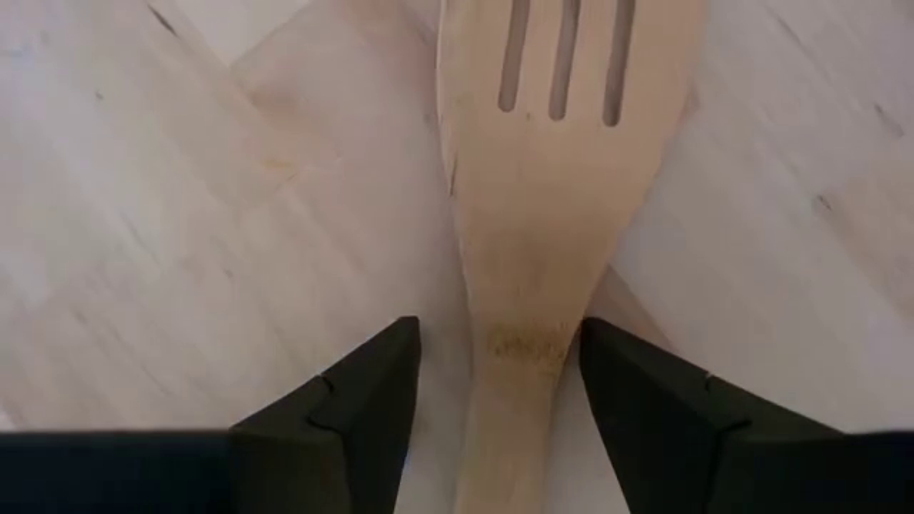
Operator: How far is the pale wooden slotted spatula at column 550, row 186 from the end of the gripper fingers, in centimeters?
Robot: ~3.8cm.
